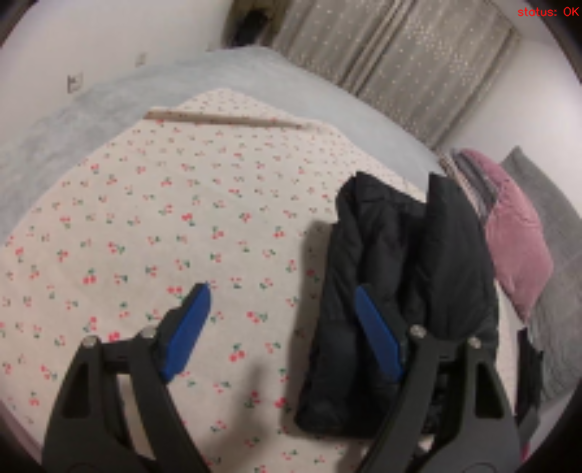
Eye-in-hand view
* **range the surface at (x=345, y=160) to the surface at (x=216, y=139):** 28.0 cm
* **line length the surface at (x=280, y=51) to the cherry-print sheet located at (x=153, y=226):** 235.2 cm
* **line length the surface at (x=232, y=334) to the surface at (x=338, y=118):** 72.6 cm
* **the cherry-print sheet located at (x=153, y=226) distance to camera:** 20.6 cm
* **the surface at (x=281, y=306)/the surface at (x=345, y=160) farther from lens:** the surface at (x=345, y=160)
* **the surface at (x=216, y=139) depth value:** 33.6 cm
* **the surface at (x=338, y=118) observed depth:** 67.7 cm
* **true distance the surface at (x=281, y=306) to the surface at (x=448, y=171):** 140.4 cm
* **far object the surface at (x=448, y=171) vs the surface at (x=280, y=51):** the surface at (x=280, y=51)
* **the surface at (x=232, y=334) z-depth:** 17.9 cm
